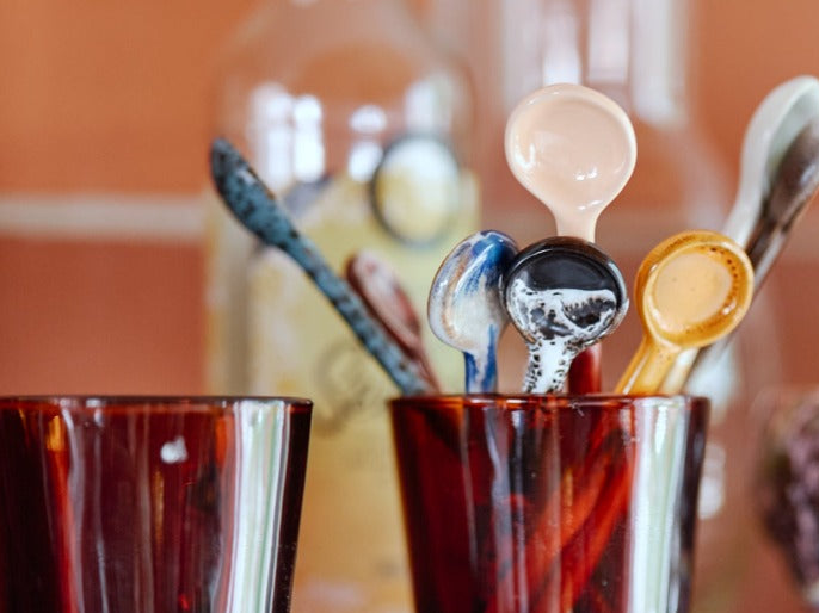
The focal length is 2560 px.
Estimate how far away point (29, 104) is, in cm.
79.4
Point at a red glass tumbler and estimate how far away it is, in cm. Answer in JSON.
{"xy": [549, 561], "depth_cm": 59.3}
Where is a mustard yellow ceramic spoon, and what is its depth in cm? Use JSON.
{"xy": [685, 302], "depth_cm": 59.9}
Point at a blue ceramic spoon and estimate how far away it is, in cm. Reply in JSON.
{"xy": [473, 304], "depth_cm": 58.4}
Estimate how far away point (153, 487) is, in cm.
56.3
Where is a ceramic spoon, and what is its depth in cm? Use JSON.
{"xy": [572, 169], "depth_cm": 59.3}
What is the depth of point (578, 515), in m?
0.59
